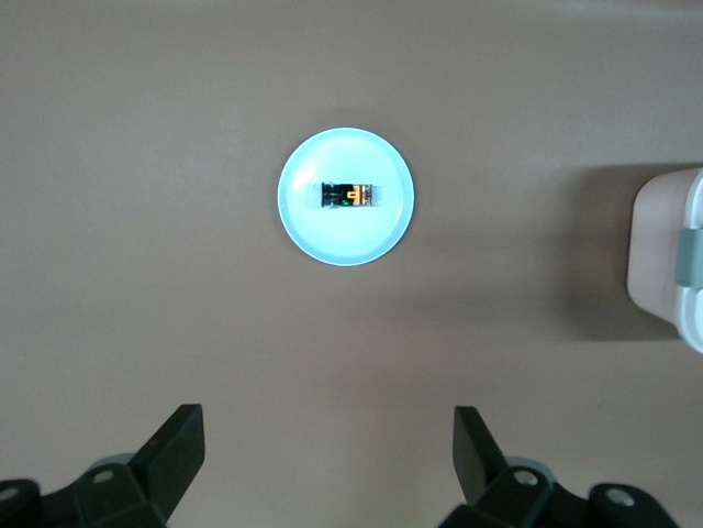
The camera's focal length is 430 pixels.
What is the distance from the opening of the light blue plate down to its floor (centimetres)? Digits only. 1.0
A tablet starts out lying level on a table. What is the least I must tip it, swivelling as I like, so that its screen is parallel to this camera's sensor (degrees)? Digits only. 8
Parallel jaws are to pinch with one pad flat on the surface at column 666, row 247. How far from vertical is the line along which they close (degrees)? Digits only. 80
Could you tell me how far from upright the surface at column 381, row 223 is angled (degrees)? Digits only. 87
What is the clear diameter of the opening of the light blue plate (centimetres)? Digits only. 17.1
